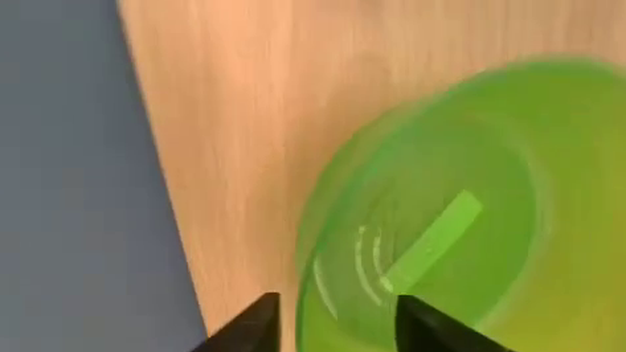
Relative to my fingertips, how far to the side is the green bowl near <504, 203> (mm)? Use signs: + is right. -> 66
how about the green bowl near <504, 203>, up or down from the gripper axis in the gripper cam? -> up
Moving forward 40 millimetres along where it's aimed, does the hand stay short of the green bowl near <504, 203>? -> yep
